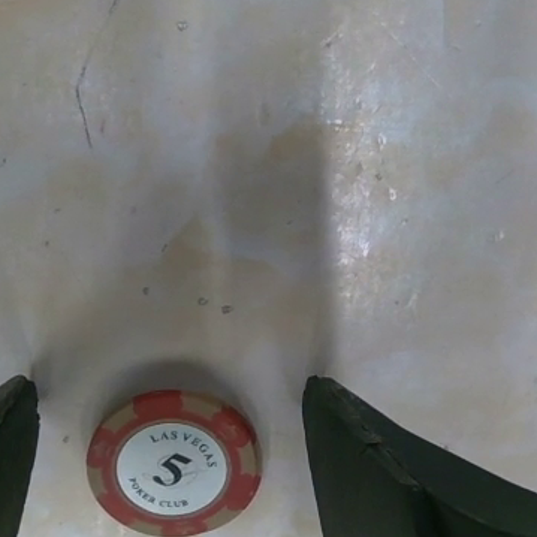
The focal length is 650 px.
Prompt: What would you say the width of the stray red chip is?
Response: 0.041 m

Prompt: Estimate how far from the lens the stray red chip is.
Response: 0.153 m

